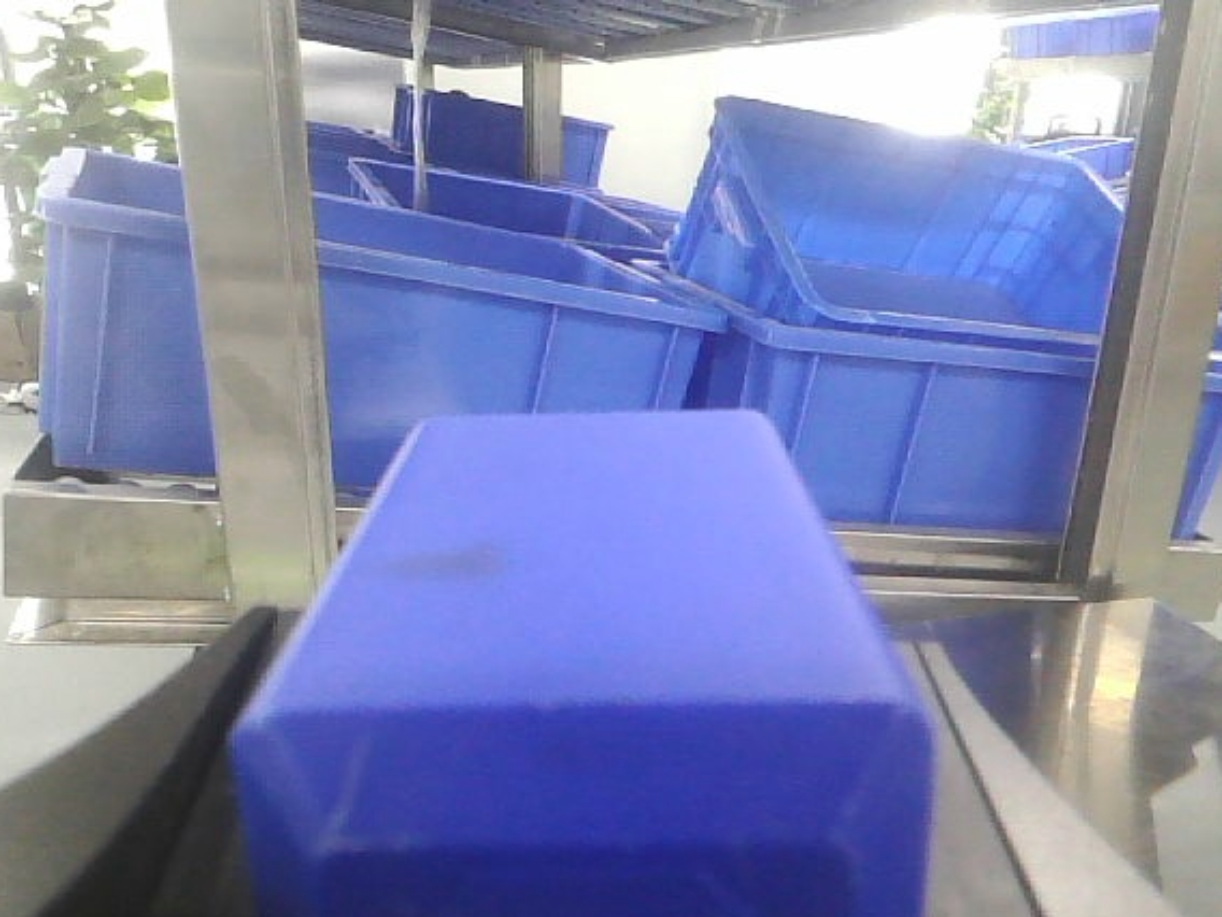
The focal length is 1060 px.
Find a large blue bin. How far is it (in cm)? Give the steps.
Pixel: (586, 737)
Edge pixels: (237, 723), (928, 723)
Size in the image = 928 - 237 = 691 px
Real size ≈ 4.3 cm
Distance = focal length * real size / size in the image = 1060 * 4.3 / 691 = 6.6 cm
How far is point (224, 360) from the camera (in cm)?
59.3
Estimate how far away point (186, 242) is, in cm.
65.3
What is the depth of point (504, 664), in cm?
7.2
